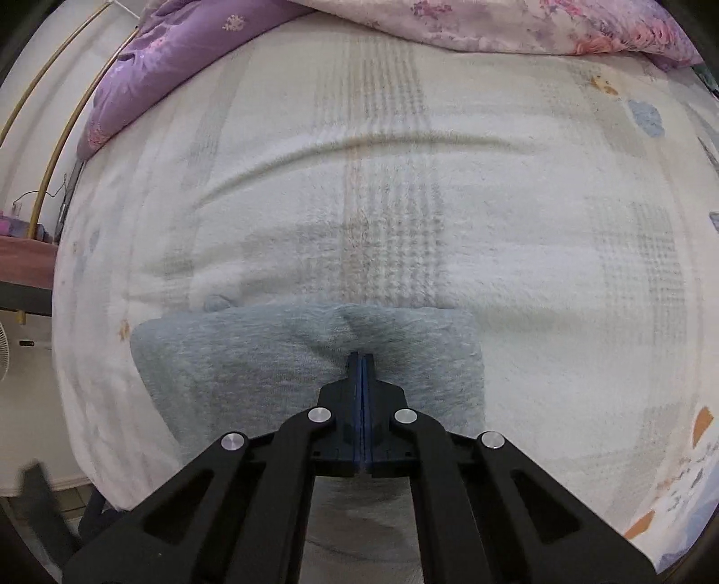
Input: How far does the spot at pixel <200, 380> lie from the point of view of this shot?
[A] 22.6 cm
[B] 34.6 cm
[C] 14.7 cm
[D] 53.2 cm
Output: [C] 14.7 cm
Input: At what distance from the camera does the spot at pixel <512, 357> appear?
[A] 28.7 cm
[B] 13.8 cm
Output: [B] 13.8 cm
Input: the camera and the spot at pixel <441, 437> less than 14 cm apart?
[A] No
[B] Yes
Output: [B] Yes
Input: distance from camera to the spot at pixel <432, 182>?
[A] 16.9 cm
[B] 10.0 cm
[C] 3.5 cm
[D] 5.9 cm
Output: [A] 16.9 cm
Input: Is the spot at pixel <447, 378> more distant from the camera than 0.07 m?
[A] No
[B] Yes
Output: [B] Yes
